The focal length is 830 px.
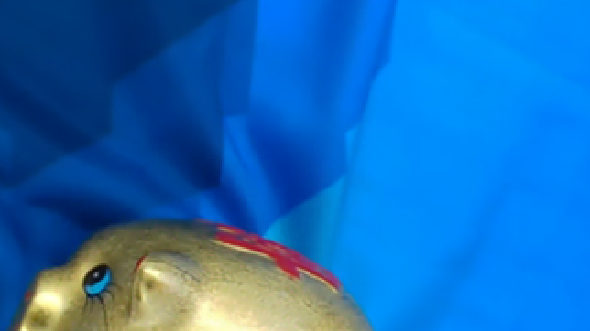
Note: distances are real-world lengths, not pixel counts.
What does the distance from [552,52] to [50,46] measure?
0.891 ft

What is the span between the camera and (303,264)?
0.346 meters

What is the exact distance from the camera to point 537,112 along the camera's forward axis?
0.473 meters

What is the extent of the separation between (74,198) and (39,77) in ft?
0.198

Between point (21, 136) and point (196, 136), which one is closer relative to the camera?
point (21, 136)

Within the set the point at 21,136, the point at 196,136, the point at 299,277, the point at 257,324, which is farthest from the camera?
the point at 196,136

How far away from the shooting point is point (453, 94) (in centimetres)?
45.6

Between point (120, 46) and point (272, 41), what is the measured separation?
0.077 metres

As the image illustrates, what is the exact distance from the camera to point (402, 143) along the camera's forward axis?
44.7cm

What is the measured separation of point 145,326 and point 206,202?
0.395 ft

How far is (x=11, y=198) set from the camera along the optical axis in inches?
14.95

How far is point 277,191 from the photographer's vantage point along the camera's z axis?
1.380 feet

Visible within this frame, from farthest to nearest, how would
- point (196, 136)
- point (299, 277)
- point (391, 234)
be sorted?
point (391, 234) → point (196, 136) → point (299, 277)

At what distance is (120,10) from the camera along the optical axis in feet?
1.303

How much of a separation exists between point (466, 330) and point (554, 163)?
0.104 meters

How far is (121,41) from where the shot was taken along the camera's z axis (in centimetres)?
39.7

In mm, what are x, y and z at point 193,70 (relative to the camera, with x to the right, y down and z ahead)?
(-50, -47, 408)

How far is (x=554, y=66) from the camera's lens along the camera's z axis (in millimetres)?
476

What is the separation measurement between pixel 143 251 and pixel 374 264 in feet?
0.521

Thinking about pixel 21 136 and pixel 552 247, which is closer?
pixel 21 136

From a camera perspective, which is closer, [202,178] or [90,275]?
[90,275]

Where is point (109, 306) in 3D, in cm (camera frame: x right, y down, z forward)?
(-7.0, 5.3, 30.7)

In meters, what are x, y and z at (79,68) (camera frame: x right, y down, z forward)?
(-0.103, -0.047, 0.390)
